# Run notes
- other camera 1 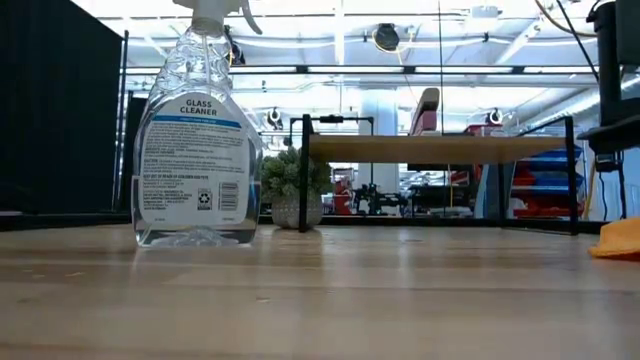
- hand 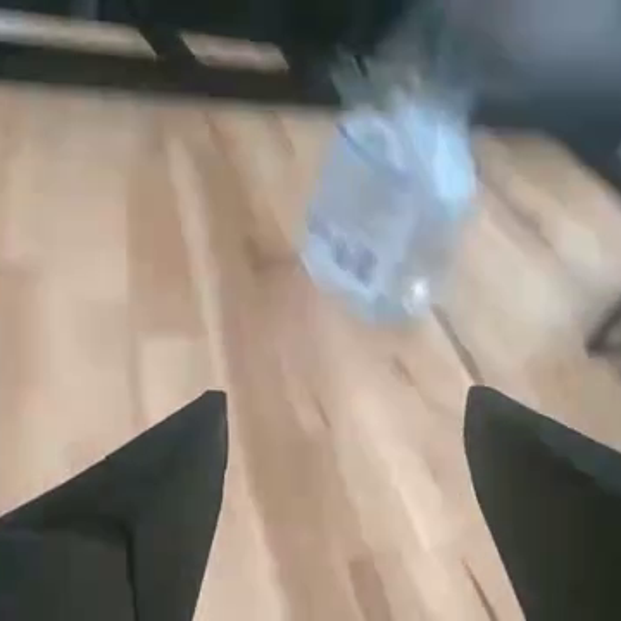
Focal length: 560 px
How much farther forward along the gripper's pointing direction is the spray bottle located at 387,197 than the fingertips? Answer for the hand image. 10.7 inches.
